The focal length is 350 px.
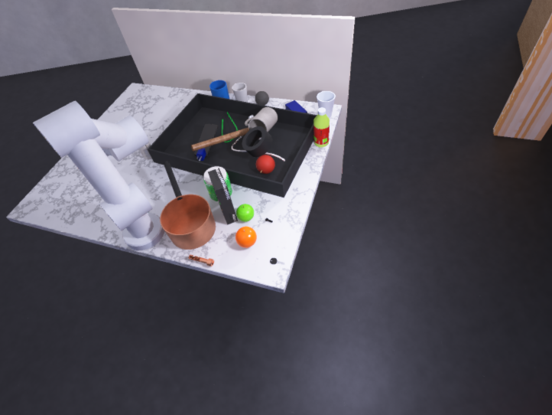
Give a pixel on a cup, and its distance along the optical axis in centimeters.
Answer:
(328,104), 145.5 centimeters

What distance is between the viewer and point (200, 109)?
5.427ft

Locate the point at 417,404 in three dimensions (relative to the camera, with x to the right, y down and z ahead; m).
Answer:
(0.567, 0.790, 1.406)

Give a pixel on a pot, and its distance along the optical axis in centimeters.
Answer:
(186, 217), 125.6 centimeters

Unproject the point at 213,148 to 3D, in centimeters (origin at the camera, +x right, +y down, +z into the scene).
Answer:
(-27.0, -25.5, 147.5)

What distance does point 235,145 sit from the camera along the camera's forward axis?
4.836 ft

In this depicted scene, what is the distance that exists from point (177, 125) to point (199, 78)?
1.423 feet

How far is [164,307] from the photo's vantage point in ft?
5.76

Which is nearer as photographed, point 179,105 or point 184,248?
point 184,248

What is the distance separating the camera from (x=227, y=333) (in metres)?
1.65

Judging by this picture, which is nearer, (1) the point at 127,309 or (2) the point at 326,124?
(2) the point at 326,124

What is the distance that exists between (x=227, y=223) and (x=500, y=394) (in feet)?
4.21

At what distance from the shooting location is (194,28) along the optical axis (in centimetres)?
160.0

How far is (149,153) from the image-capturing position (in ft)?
4.65

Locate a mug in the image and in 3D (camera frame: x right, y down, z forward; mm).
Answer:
(265,117), at (-44, -359, 1369)

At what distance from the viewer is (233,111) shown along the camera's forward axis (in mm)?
1601

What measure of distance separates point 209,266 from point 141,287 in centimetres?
90.1

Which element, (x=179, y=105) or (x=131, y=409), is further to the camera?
(x=179, y=105)

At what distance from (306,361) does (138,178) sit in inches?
42.23

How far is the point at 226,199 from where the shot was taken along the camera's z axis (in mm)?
1125
